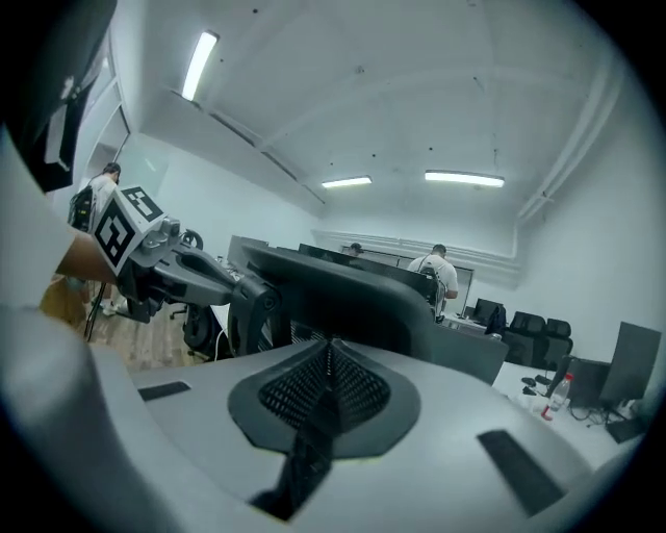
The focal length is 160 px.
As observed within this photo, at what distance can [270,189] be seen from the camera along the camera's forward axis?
144.59 inches

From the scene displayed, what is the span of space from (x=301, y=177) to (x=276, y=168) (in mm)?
793

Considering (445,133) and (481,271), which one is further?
(481,271)

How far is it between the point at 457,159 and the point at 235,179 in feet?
14.677

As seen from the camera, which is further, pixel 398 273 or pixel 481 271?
pixel 481 271

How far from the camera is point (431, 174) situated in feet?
6.590

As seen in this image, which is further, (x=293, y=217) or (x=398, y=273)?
(x=293, y=217)

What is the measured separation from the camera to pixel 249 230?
345.5 centimetres

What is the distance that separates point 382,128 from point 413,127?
508 millimetres

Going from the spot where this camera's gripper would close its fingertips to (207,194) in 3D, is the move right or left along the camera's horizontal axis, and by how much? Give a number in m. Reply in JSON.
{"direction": "left", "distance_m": 2.607}

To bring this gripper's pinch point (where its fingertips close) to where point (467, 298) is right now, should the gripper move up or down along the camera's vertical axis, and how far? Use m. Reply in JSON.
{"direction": "down", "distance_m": 0.712}

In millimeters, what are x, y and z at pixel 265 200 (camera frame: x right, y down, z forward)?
(-1733, -1606, 3644)

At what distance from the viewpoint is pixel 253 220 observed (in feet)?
11.462

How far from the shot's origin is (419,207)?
336.0cm

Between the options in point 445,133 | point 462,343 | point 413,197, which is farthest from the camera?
point 413,197

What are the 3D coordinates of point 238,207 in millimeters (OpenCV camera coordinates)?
(-2180, -1283, 3163)

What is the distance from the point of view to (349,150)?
9.250 feet

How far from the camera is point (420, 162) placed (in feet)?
8.292

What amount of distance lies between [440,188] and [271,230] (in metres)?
4.281

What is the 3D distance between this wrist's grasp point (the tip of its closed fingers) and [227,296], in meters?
0.148

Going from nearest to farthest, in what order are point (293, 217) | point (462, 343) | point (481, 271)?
point (462, 343) < point (481, 271) < point (293, 217)

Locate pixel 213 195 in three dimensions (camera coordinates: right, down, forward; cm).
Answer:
(-253.2, -144.4, 268.1)

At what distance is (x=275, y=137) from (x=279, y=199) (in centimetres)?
157.4

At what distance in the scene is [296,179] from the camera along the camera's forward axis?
4185 millimetres

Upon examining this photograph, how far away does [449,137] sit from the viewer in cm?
172.9

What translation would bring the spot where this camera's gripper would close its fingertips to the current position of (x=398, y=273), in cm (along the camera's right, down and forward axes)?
(28.1, -1.3, 54.4)

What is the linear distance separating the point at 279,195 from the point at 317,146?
1.654 m
